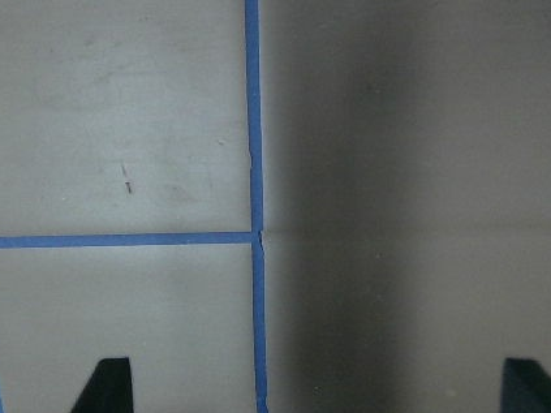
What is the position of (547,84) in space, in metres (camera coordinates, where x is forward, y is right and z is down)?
(0.459, 0.205, -0.093)

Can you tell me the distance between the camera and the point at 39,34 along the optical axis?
0.45 meters

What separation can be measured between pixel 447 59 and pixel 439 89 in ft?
0.07

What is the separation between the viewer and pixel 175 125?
0.47 metres

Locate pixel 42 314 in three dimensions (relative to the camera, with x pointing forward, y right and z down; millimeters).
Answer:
(529, -203, 94)

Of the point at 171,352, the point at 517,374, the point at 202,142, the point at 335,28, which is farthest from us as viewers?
the point at 171,352

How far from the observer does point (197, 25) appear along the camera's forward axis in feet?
1.46

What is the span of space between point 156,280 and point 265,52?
8.32 inches

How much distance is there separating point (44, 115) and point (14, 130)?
2.8 cm

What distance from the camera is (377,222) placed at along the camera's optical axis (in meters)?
0.50

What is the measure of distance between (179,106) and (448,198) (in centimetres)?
22.6

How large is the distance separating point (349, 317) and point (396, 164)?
0.459 ft

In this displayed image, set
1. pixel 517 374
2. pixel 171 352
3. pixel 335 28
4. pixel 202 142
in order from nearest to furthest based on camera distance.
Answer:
pixel 517 374 < pixel 335 28 < pixel 202 142 < pixel 171 352

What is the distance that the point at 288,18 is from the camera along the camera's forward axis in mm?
443

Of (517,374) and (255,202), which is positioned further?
(255,202)

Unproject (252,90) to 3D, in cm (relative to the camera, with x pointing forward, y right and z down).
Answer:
(46.1, -1.8, -8.9)

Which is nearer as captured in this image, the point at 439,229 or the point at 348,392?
the point at 439,229

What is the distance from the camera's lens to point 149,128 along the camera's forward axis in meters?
0.47

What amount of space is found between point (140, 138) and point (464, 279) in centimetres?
29.1

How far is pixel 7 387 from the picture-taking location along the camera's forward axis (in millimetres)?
556

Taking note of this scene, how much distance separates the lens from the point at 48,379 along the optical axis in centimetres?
55.3

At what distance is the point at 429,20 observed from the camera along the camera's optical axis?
0.44 m

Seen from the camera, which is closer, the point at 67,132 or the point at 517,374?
the point at 517,374
